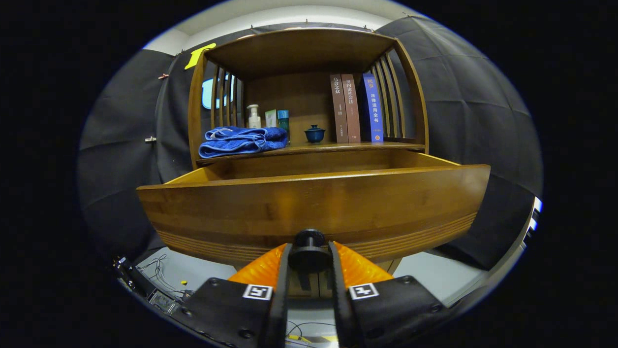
- How far does the camera sit from the folded blue towel at (241, 140)? Reply in plain English.
- 0.303 m from the camera.
- Straight-line distance, pixel (330, 131) to the little teacup at (314, 134)? Reply in plain English.
- roughly 0.136 m
- In terms of depth, which comes first from the camera: pixel (233, 208) or the little teacup at (314, 134)? Reply in plain English.
- Pixel (233, 208) is nearer the lens.
- Does pixel (220, 127) or pixel (330, 131) sit farther from the camera? Reply in plain English.
- It's pixel (330, 131).
